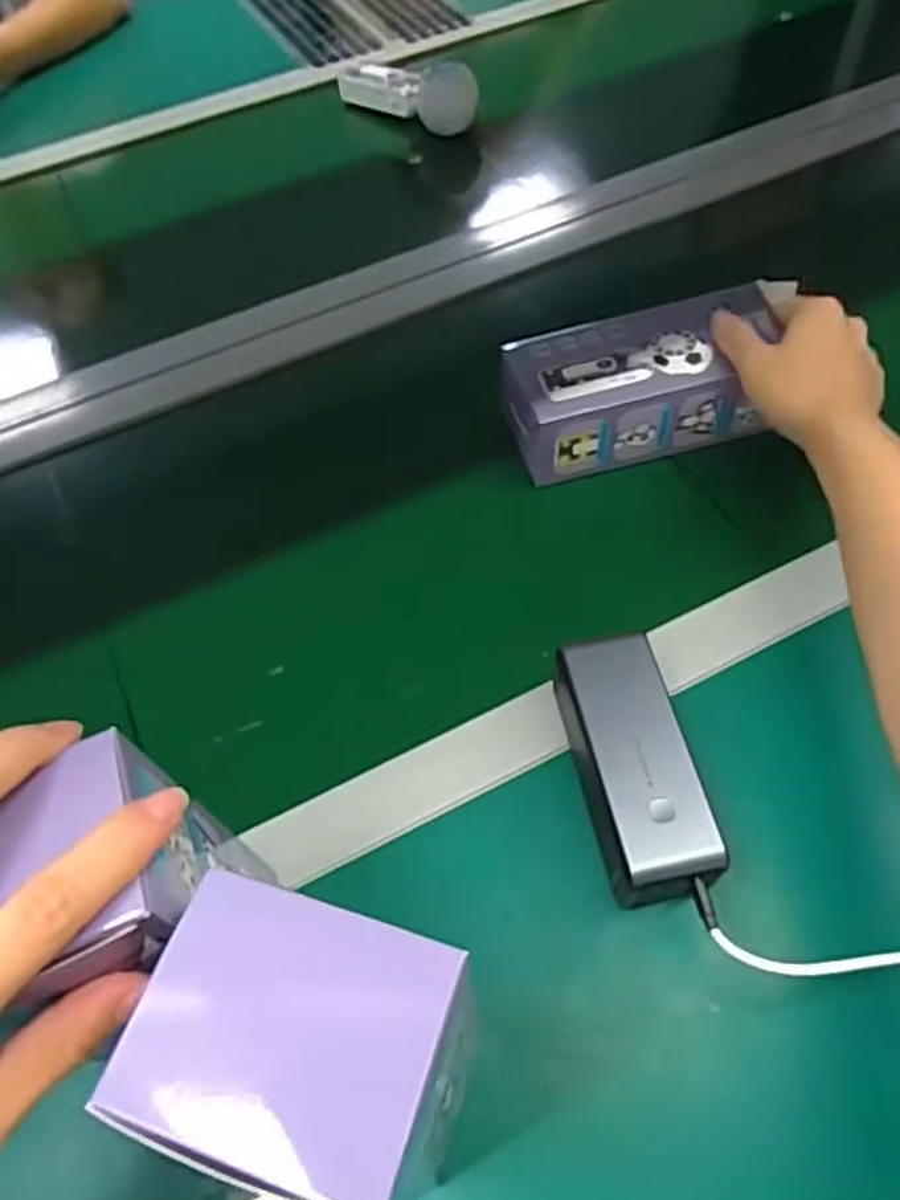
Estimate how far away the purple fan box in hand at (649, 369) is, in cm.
55.0
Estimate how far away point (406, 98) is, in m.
0.81
